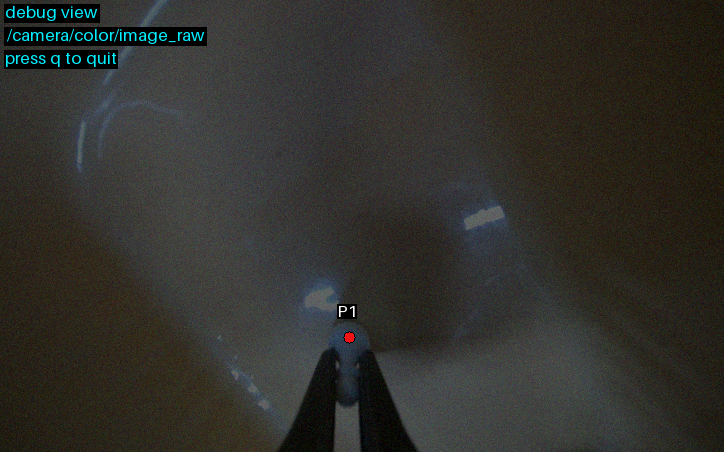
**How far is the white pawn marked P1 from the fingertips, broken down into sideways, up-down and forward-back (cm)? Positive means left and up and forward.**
(-0.1, 1.0, 0.3)

